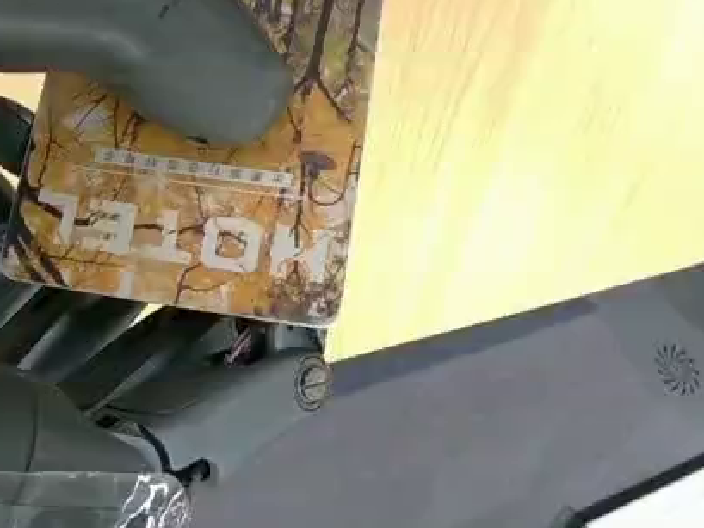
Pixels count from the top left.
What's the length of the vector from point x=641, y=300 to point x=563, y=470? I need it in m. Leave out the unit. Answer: 1.874
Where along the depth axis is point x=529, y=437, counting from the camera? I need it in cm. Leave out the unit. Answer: 275.9
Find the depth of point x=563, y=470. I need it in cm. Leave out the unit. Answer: 311.0
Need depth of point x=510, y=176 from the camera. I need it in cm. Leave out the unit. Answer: 39.1
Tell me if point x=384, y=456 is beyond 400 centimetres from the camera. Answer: no
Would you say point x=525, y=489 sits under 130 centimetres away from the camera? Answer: no
